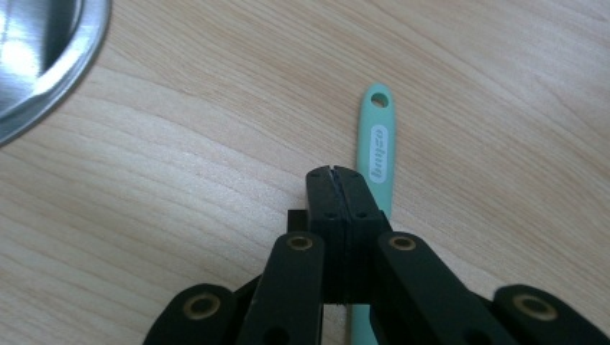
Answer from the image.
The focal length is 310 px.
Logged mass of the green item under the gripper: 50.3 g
Query: depth of the mint-green utensil handle @ column 377, row 144
Measure in inches. Format: JSON
Result: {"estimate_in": 5.0}
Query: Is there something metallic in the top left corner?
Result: Yes, a shiny metal object.
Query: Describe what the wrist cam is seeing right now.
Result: A black gripper with its jaws together reaches in from the bottom of the view, over a light wood-grain surface. A mint-green handle with a hole at its end and a pale label lies partly hidden beneath it. Part of a shiny metal object with a curved rim shows in the top left corner.
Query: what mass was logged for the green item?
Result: The logged mass of the green item is 50.3 g.
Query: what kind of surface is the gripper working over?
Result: Light wood-grain surface
